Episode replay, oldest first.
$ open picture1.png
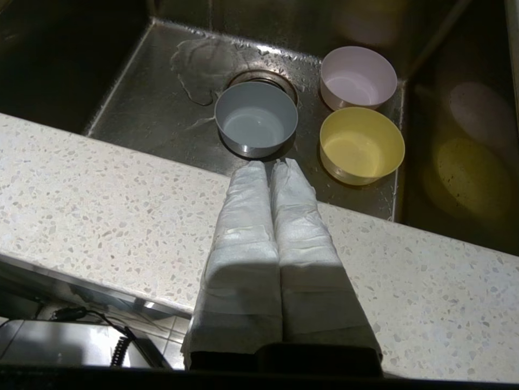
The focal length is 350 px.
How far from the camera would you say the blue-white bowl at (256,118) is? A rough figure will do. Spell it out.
Forty-seven centimetres.
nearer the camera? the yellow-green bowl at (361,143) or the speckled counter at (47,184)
The speckled counter.
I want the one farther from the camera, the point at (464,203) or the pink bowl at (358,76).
The pink bowl at (358,76).
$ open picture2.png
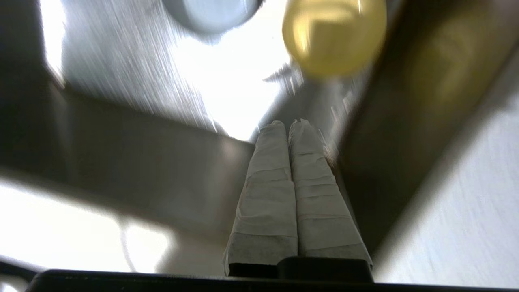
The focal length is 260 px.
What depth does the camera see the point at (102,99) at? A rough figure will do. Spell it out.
Thirty-seven centimetres.
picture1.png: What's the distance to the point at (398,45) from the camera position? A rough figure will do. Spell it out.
Forty-seven centimetres.
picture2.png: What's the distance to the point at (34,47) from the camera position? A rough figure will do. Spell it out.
Thirty-five centimetres.
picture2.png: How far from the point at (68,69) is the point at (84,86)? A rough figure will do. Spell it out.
Three centimetres.
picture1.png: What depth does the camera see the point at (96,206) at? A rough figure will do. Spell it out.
Twenty-two centimetres.
